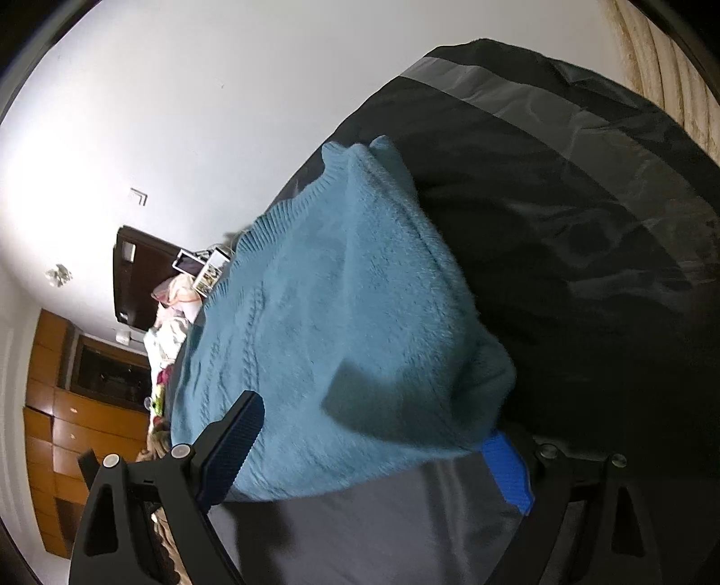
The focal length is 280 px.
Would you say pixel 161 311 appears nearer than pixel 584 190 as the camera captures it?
No

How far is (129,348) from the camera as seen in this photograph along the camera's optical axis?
2.049m

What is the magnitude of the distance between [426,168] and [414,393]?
153mm

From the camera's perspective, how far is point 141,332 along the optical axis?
1939 mm

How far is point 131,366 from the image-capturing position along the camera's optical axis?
7.727ft

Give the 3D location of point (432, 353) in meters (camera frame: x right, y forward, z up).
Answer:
(0.024, 0.095, -0.014)

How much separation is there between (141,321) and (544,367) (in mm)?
2546

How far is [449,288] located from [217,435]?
0.096 meters

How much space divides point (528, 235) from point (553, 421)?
85 mm

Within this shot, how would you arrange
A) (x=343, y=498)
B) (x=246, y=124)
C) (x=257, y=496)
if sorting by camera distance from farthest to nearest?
1. (x=246, y=124)
2. (x=257, y=496)
3. (x=343, y=498)

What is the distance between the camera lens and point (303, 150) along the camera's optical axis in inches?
28.36

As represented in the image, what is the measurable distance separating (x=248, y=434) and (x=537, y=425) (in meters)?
0.114

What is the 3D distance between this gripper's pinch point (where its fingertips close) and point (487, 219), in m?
0.107

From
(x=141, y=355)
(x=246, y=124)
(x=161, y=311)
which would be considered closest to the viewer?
(x=246, y=124)

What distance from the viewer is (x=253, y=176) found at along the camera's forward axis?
2.625 ft

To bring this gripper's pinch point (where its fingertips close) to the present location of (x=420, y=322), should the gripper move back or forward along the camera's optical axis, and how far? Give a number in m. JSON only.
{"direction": "back", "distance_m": 0.028}

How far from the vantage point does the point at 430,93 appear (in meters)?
0.194

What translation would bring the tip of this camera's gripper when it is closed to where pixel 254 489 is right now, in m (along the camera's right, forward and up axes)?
(-0.089, 0.046, -0.103)

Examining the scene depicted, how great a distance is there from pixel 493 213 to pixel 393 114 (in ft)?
0.590

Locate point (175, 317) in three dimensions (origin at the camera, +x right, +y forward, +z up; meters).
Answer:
(-1.140, 1.390, -0.022)

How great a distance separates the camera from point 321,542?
0.472 feet

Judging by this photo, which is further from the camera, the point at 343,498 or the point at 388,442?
the point at 343,498

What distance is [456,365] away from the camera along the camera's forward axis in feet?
0.302

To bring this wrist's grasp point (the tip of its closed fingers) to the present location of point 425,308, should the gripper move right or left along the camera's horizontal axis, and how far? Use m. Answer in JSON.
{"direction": "right", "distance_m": 0.021}

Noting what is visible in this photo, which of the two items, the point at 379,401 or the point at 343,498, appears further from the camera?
the point at 343,498

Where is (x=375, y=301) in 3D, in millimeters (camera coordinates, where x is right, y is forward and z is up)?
(5, 119, 5)

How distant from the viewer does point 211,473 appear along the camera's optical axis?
62 millimetres
